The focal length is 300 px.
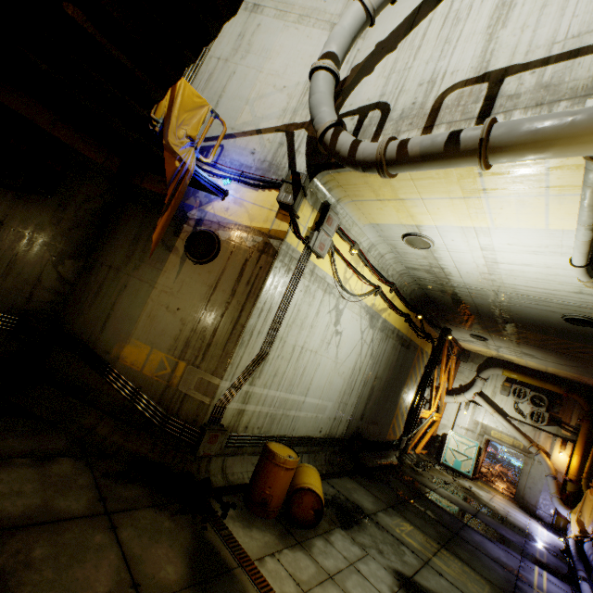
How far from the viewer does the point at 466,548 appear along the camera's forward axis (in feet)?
26.6

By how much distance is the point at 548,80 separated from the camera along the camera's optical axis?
165 inches

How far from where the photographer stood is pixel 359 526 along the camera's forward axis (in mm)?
6965

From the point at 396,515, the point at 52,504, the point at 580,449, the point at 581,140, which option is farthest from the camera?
the point at 580,449

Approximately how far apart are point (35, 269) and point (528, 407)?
2250 centimetres

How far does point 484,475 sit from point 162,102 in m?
24.5

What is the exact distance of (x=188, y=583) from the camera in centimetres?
386

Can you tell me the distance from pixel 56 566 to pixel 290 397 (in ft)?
17.1

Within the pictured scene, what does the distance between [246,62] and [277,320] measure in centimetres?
664

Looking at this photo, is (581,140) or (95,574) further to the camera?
(95,574)

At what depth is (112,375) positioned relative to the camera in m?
6.36

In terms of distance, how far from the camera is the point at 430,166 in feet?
14.6

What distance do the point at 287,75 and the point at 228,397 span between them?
7881 millimetres

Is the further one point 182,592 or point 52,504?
point 52,504

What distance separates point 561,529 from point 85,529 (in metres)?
19.9

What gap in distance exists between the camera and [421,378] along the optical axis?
48.4 ft

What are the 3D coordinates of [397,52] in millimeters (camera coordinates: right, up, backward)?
(2199, 5291, -6426)

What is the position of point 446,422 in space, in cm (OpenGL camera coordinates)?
(954, -801, -1891)

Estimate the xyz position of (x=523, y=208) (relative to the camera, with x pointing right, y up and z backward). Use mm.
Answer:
(4070, 1583, -5305)

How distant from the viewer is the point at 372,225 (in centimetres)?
827

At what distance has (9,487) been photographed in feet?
13.6

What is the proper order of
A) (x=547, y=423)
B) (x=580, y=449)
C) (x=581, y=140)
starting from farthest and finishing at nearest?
(x=547, y=423)
(x=580, y=449)
(x=581, y=140)

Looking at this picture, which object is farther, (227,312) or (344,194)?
(344,194)
